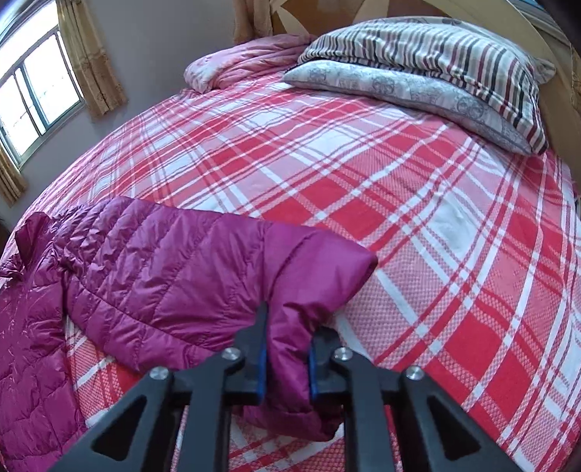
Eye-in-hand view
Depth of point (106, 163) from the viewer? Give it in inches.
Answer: Close to 23.5 in.
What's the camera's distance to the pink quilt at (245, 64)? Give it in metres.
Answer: I'd estimate 0.662 m.
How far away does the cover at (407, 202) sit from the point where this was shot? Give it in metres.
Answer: The depth is 0.179 m.
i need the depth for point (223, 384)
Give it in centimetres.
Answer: It's about 5.9 cm away.
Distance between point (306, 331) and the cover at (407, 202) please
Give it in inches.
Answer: About 5.6 in.
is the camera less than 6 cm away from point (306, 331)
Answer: nope
